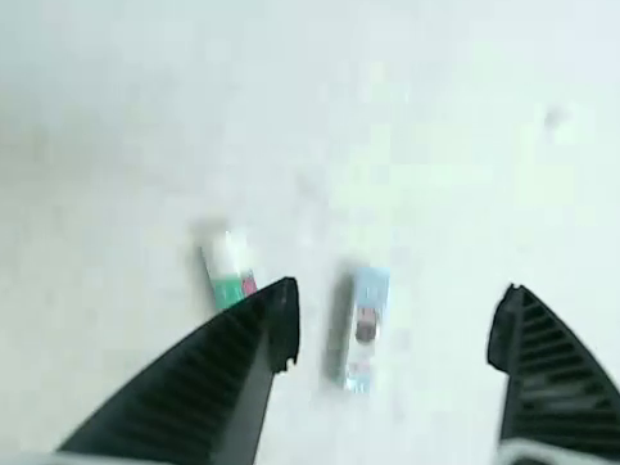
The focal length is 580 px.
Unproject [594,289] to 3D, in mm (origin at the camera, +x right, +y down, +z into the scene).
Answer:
(197, 40, 394)

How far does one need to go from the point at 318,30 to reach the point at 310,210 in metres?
0.128

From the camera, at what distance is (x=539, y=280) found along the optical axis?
1.269 ft

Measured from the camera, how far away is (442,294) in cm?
36.9

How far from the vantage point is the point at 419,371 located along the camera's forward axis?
35.4 centimetres

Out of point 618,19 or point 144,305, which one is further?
point 618,19

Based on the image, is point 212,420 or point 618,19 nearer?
point 212,420

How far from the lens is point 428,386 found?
13.92 inches

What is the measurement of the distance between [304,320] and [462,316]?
10.4 centimetres

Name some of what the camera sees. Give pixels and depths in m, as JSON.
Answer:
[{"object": "glue stick", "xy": [226, 269], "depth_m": 0.339}]

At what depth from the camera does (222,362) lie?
4.15 inches

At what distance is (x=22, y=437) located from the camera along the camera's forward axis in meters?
0.294

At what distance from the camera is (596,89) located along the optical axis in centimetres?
43.5

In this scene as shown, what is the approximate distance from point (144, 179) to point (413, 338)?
0.613 ft

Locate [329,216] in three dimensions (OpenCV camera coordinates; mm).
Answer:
(12, -10, 363)

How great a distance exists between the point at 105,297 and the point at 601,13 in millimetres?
427

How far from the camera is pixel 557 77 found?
43.0 cm
